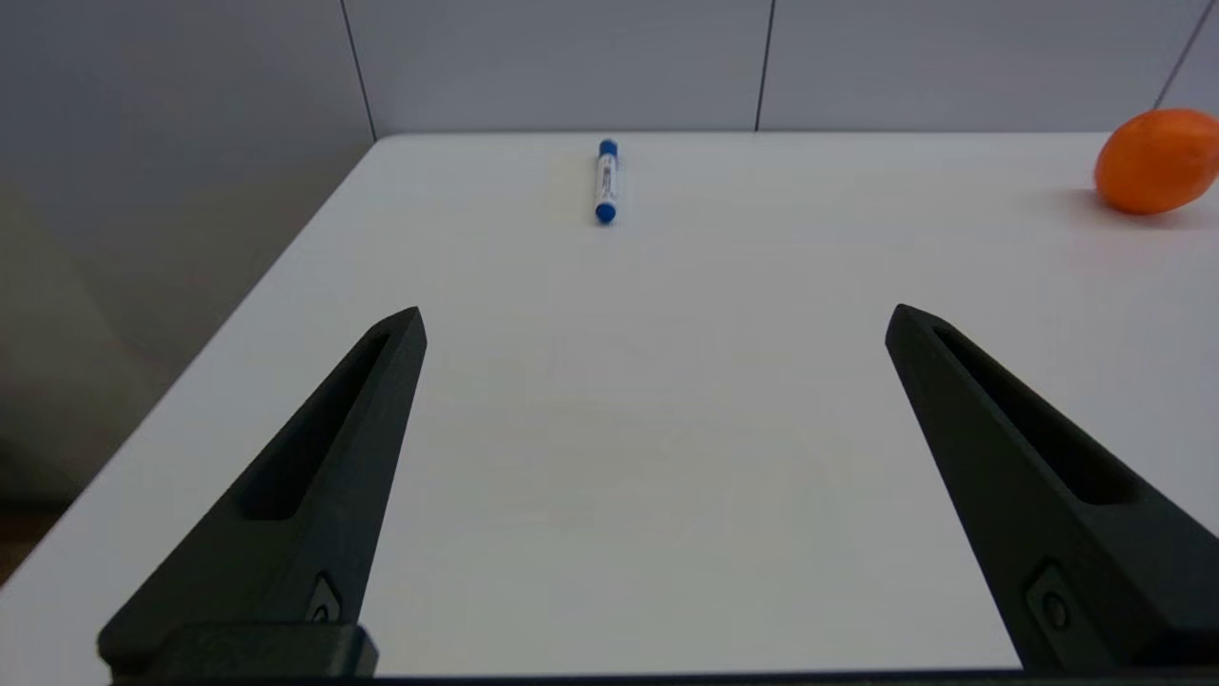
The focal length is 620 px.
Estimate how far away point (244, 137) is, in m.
0.64
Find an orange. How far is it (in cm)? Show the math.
Pixel: (1155, 161)
Edge pixels: (1156, 109), (1156, 214)
Size in pixels = 214 − 109 = 105 px
Real size ≈ 7.8 cm
Distance = focal length × real size / size in pixels = 620 × 7.8 / 105 = 46.1 cm
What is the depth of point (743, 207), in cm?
50.0
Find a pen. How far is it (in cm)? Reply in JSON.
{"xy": [605, 179], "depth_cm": 50.9}
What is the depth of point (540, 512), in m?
0.27
